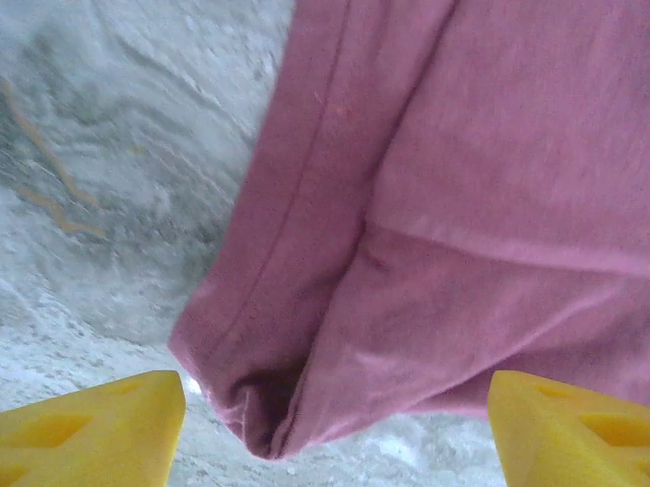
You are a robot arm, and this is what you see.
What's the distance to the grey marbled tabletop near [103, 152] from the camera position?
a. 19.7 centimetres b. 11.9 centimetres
b
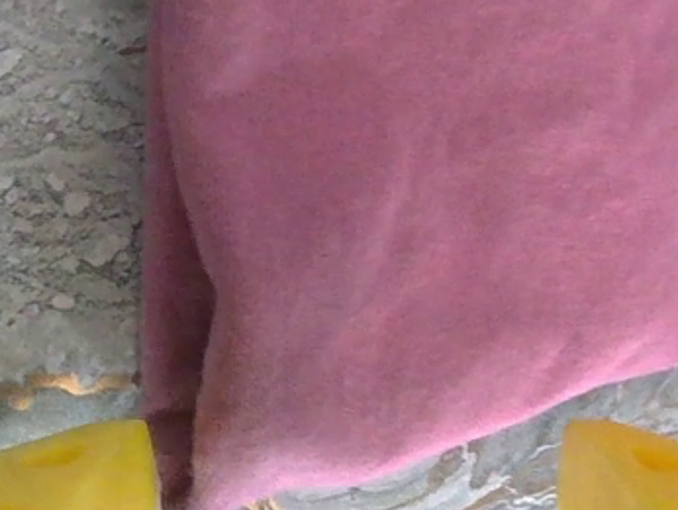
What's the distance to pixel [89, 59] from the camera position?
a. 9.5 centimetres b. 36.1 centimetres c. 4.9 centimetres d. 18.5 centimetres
a
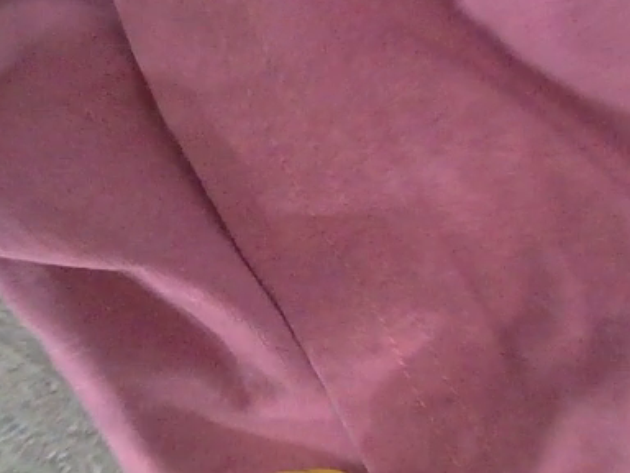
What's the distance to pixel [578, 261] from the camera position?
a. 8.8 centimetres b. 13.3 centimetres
b
